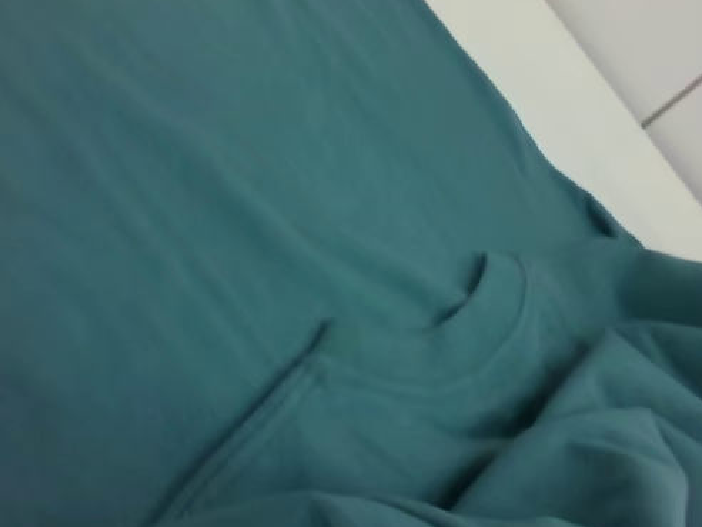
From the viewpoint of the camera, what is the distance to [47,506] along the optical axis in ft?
0.702

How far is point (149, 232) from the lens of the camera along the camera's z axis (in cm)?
29.7

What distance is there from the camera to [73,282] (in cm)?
26.1

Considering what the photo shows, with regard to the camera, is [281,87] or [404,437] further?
[281,87]

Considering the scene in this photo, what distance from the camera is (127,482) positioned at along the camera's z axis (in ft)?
0.767

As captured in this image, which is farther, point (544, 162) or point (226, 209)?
point (544, 162)

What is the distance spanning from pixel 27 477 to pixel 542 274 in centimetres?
32.0

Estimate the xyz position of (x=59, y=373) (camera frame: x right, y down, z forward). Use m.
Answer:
(-0.081, 0.031, 0.239)

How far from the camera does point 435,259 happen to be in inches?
16.37

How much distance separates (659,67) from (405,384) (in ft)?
1.897

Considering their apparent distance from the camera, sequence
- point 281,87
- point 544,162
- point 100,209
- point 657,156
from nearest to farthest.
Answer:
point 100,209, point 281,87, point 544,162, point 657,156

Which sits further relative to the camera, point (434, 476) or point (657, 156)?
point (657, 156)

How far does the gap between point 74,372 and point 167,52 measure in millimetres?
175

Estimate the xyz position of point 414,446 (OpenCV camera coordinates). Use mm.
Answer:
(24, 68, 322)

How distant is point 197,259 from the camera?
30.6cm

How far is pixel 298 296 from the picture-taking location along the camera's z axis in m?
0.333

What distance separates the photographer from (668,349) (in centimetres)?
45.8

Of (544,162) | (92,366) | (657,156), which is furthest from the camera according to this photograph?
(657,156)

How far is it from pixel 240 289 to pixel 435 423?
3.72 inches

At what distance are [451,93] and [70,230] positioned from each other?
0.315 meters

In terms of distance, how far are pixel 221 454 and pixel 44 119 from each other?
0.424 ft

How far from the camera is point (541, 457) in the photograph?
0.336 metres

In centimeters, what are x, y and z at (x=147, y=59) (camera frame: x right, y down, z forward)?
(-8.3, -8.3, 35.7)
